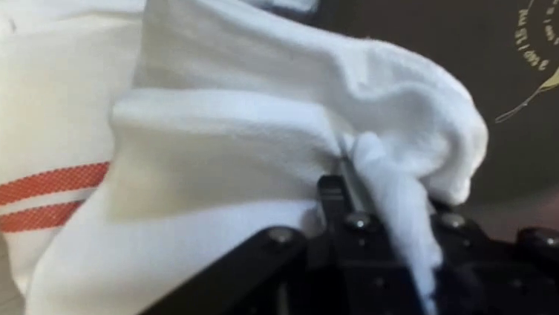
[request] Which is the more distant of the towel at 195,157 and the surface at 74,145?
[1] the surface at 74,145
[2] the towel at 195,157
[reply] 1
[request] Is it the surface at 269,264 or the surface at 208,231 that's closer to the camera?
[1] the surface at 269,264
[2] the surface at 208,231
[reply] 1
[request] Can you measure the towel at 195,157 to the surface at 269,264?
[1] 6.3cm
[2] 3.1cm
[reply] 1
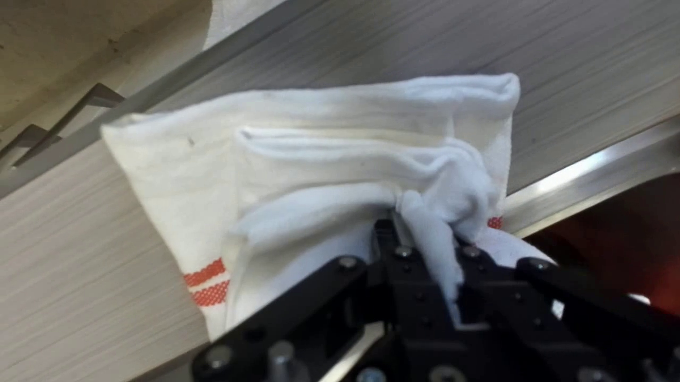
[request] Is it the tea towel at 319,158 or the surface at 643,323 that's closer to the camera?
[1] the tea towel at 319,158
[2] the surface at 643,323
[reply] 2
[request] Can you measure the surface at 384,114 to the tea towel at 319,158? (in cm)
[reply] 2.9cm.
